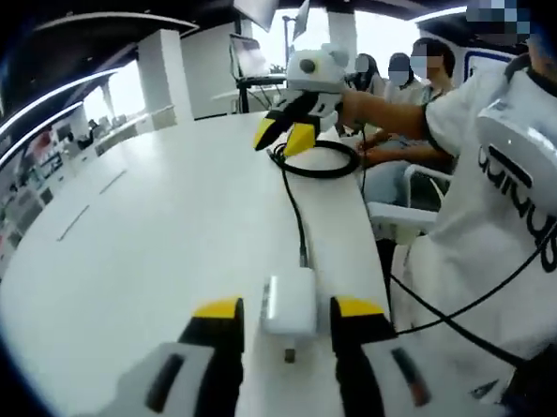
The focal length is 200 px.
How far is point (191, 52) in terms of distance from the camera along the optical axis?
3642 millimetres

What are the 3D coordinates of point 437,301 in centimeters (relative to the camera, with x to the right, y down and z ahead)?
(25.4, 15.0, 21.3)

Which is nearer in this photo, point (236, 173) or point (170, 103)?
point (236, 173)

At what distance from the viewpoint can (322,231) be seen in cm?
20.3

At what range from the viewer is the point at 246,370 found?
10.3 cm

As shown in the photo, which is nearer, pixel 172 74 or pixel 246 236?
pixel 246 236

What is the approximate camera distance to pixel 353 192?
251mm

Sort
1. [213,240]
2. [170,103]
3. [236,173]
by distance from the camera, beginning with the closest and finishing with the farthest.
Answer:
[213,240] < [236,173] < [170,103]

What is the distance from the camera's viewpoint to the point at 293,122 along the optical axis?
24.9 cm

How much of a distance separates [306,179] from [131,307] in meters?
0.280

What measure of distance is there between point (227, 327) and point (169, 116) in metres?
4.305

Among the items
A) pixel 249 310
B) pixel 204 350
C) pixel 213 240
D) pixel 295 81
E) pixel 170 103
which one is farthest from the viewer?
pixel 170 103

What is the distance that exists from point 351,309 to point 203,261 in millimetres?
151

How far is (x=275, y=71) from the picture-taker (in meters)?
2.924

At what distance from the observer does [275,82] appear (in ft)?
2.674

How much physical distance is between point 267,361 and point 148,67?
17.115 ft

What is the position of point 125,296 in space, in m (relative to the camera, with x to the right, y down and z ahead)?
(-0.167, 0.095, 0.150)

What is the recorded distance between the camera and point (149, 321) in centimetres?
13.1

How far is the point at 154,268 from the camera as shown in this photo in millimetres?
181

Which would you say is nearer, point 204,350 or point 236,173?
point 204,350

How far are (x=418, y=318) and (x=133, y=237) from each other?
1.529ft

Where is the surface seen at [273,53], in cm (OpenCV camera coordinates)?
(-14.5, -361.2, 358.0)

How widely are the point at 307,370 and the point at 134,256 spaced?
0.227 metres
